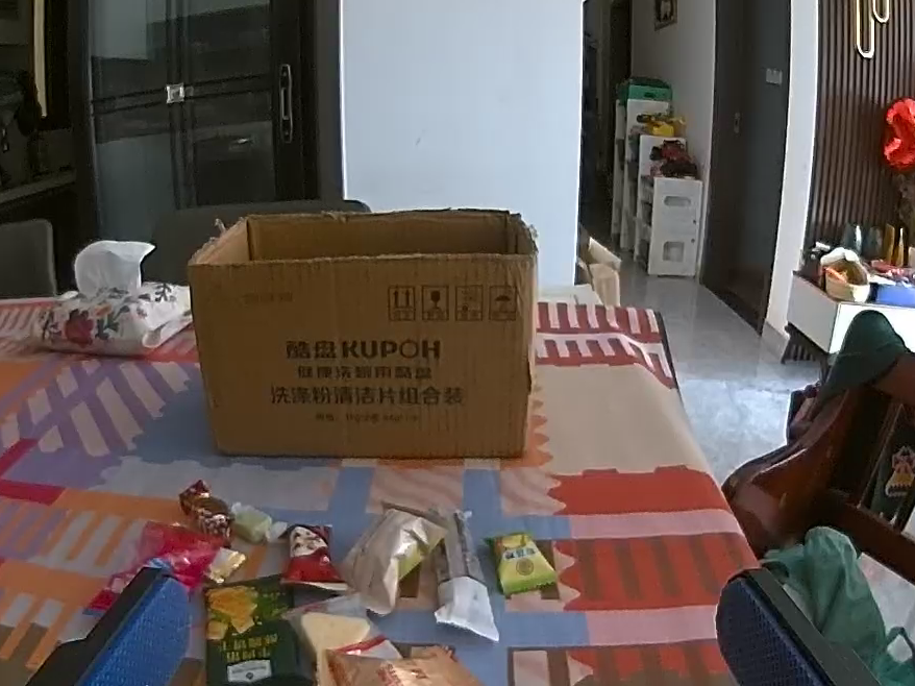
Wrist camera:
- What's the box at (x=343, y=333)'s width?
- Approx. 9.0 inches.
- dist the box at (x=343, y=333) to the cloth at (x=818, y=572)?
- Approx. 16.9 inches.
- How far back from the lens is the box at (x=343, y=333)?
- Approx. 16.3 inches.
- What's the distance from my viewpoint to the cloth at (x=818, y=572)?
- Approx. 18.3 inches.
